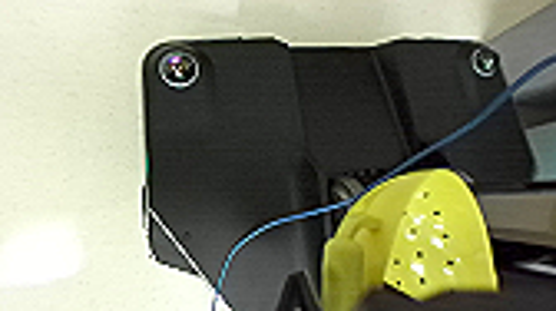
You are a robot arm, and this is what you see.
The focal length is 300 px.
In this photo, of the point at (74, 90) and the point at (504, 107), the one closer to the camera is the point at (504, 107).
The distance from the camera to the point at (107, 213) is 0.661 m.
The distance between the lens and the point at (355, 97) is 0.521 m.
